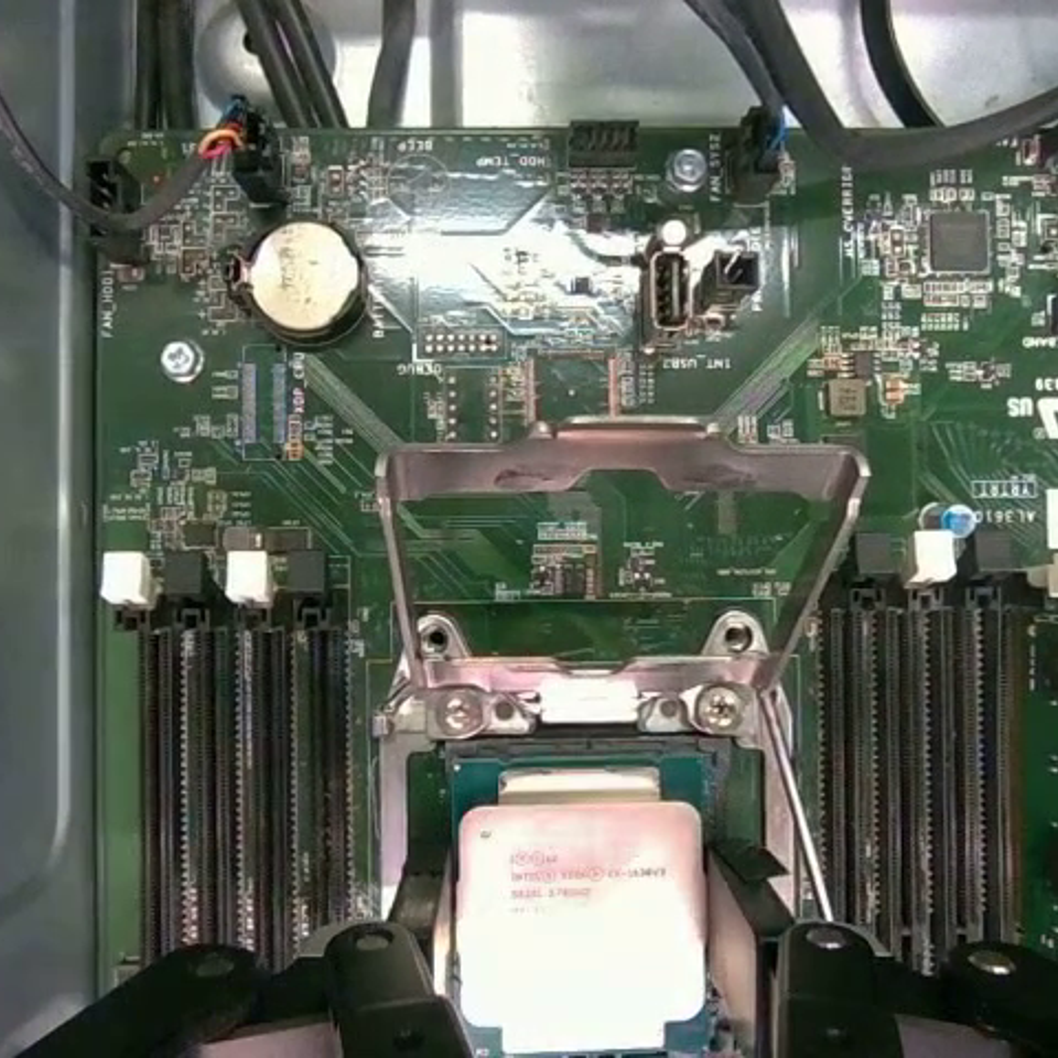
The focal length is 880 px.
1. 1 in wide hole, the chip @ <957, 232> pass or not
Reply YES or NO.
YES.
